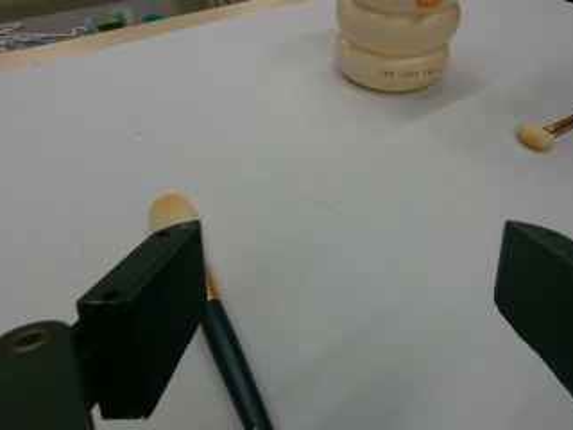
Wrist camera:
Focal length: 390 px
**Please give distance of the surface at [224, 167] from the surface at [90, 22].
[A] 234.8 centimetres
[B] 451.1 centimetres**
[A]

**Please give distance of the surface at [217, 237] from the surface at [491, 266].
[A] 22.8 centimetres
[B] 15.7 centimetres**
[B]

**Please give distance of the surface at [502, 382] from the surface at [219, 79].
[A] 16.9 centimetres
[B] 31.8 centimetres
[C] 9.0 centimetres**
[B]

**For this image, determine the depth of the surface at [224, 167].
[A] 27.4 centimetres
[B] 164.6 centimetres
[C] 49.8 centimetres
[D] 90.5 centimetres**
[A]

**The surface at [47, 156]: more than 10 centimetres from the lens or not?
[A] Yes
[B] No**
[A]

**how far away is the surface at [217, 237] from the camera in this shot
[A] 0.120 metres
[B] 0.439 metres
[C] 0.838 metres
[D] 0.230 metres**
[D]

